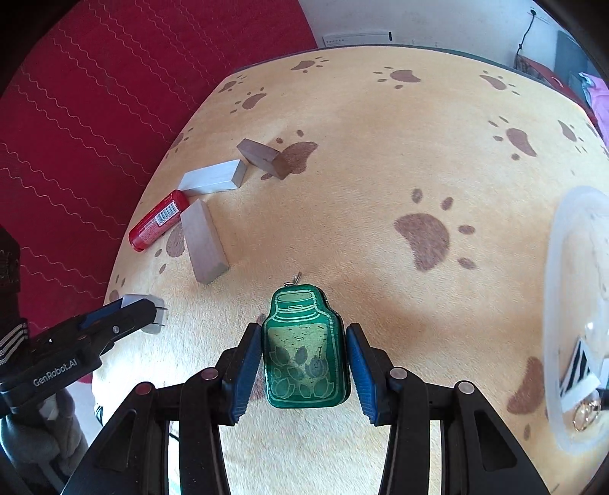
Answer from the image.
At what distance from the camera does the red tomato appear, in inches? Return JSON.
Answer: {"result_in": null}
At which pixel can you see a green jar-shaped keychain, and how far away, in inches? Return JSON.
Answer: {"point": [305, 350], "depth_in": 4.4}
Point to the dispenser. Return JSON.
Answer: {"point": null}
